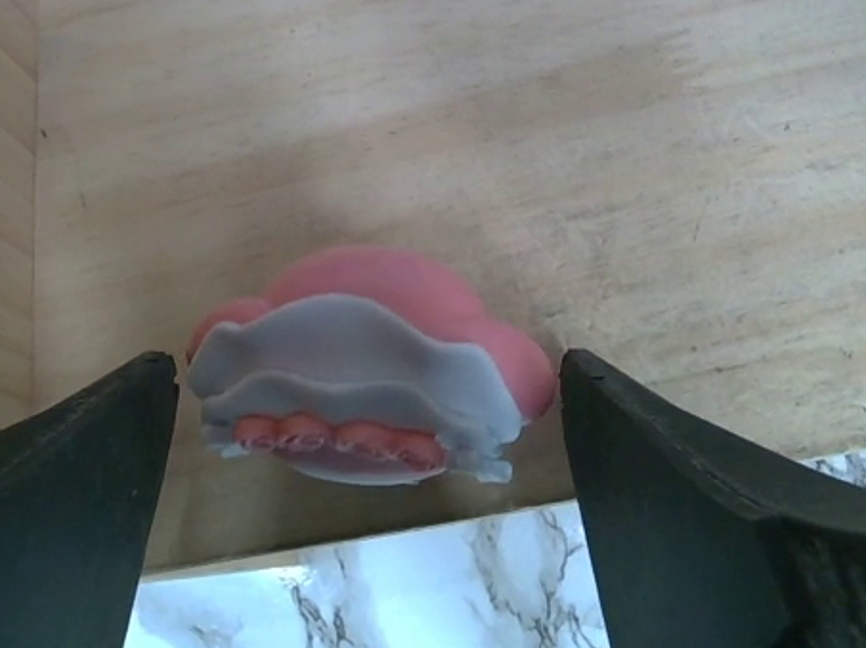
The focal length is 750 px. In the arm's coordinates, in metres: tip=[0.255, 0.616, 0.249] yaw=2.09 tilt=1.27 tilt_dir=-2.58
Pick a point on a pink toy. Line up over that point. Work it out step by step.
Pink toy: pixel (371, 371)
Spot straight below the gripper: (364, 369)
Error right in the picture ~ 0.009 m
Error up in the picture ~ -0.013 m
Picture right, in the arm's axes = (cos(yaw), sin(yaw)) = (cos(2.09), sin(2.09)) = (-0.496, 0.868)
Picture up, in the arm's axes = (-sin(yaw), cos(yaw)) = (-0.868, -0.496)
Move = error right * picture right + error up * picture up = 0.009 * (-0.496, 0.868) + (-0.013) * (-0.868, -0.496) = (0.007, 0.014) m
Goal = tip + move = (0.255, 0.616) + (0.007, 0.014) = (0.262, 0.630) m
Distance to move = sqrt(0.007**2 + 0.014**2) = 0.016 m
Lined up already (within 0.02 m)? 0.016 < 0.02, so yes
